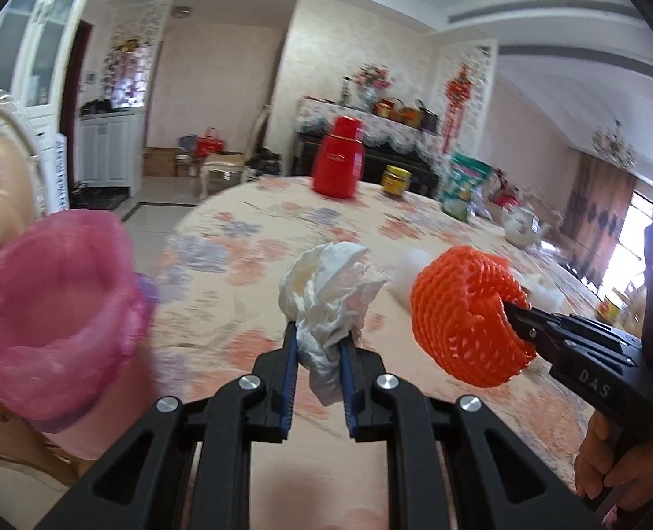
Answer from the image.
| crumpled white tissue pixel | 326,283 |
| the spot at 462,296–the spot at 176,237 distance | 384 millimetres |
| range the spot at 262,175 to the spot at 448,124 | 2030 millimetres |
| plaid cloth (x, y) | Not in view |
